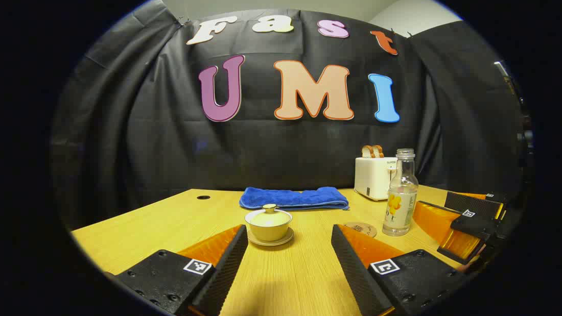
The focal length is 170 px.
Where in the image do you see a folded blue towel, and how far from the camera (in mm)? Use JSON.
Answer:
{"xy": [294, 198], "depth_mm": 472}

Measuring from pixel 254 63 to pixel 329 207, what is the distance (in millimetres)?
736

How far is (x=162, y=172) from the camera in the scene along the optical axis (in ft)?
2.02

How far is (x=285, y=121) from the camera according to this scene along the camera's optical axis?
64.9cm

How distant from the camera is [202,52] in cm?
63.0

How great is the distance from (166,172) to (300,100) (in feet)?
2.32

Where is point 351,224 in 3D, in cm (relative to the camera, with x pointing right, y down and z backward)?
(15.6, 17.1, -31.2)

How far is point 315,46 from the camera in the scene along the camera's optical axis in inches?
24.51

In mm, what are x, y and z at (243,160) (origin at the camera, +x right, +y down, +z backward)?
(-155, 12, -669)

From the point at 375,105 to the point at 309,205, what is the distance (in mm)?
595

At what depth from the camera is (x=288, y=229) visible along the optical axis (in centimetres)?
29.1

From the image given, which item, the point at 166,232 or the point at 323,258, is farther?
the point at 166,232

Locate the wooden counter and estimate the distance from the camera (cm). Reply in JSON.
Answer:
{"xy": [167, 220], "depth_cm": 31.3}

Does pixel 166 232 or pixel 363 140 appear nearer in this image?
pixel 166 232

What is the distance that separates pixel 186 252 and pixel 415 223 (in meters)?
0.42

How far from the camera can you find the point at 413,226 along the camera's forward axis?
9.32 inches

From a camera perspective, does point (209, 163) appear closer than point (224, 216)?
No

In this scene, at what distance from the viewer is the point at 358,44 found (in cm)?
61.7

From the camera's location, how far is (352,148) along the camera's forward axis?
0.65 meters

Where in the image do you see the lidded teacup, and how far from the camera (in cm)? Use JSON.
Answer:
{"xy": [269, 223], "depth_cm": 25.2}
